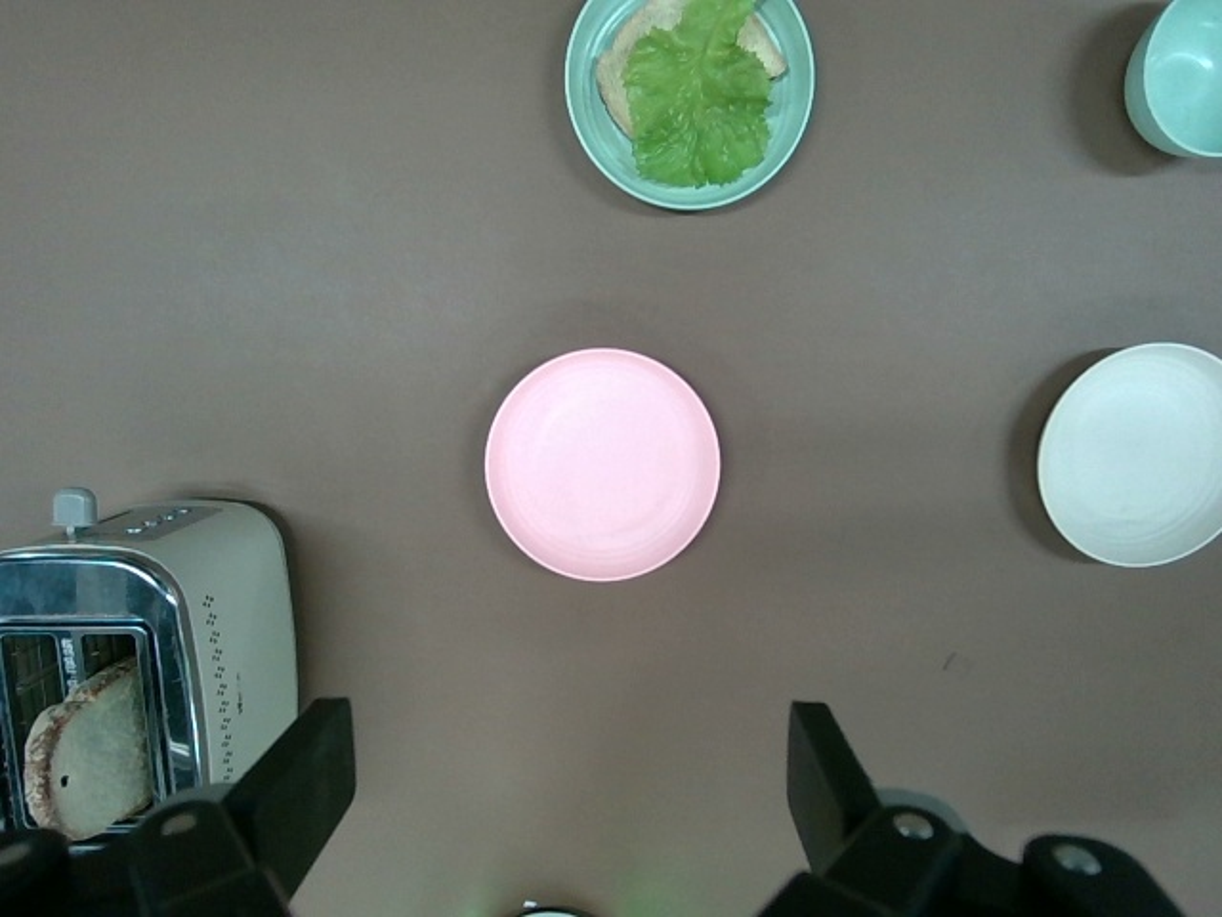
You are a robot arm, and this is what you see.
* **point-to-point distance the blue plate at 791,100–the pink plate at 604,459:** 33.2 cm.
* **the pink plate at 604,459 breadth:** 19.9 cm.
